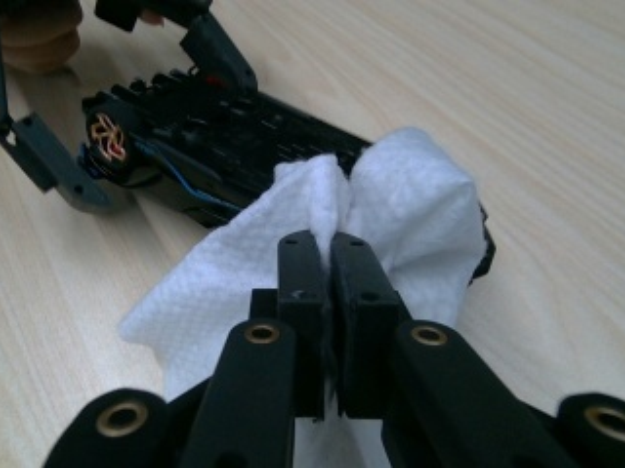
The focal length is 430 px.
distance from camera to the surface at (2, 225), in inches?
About 6.8 inches from the camera.
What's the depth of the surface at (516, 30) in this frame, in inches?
That's 9.5 inches.
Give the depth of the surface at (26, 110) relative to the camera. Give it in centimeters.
Depth: 21.2 centimeters.
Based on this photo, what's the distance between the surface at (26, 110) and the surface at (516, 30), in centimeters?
Straight line: 26.8 centimeters.
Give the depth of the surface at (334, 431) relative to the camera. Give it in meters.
Somewhere near 0.084 meters.
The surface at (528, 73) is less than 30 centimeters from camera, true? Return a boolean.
True
